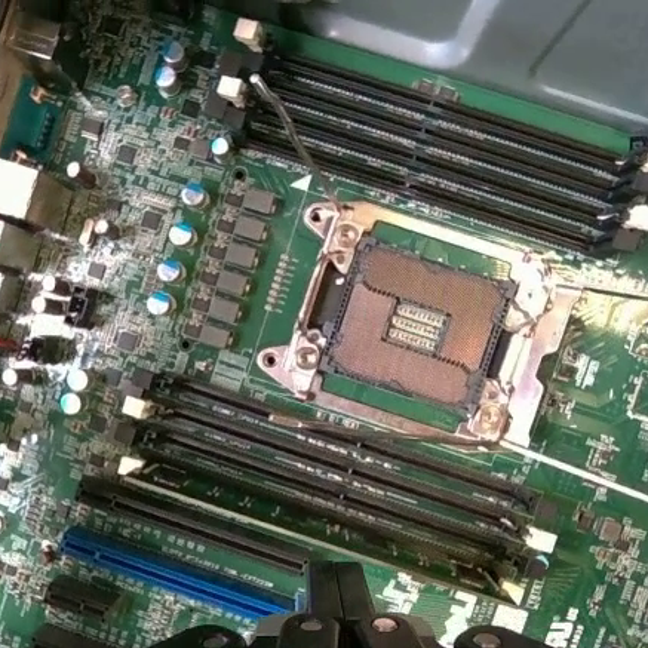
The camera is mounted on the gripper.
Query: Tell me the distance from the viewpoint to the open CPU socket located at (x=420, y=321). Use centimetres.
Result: 21.6
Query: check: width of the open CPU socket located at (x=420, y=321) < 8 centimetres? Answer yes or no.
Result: yes
